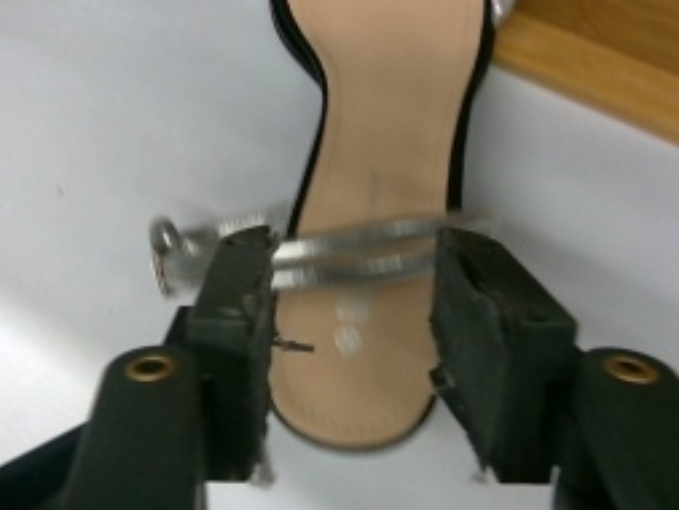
Q1. From where this photo was taken, how far away is the spot at [63, 331]? Report lengths in mm. Tell me briefly.
A1. Maybe 226 millimeters.

Q2. How far is the spot at [546, 132] from me, looking through this camera? Report lengths in mm. Tell me briefly.
A2. Roughly 228 millimeters.

Q3. So is the spot at [567, 22] further from the camera than 560 millimeters, would you say?
A3. No.

Q4. Need depth of the spot at [436, 57] from the camera. Report lengths in mm. Tell me briefly.
A4. Depth: 198 millimeters.

